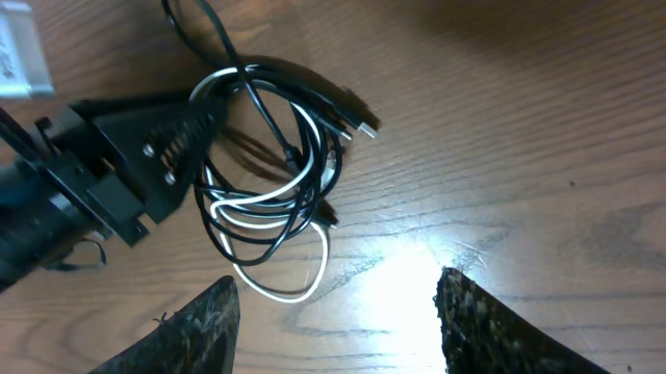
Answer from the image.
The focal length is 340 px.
Point x=613, y=61 lies at roughly 180 millimetres from the camera.
The z-distance from the camera to point x=495, y=89 is 201 millimetres.
Along the camera's viewing axis, point x=599, y=160 is 191 millimetres out.
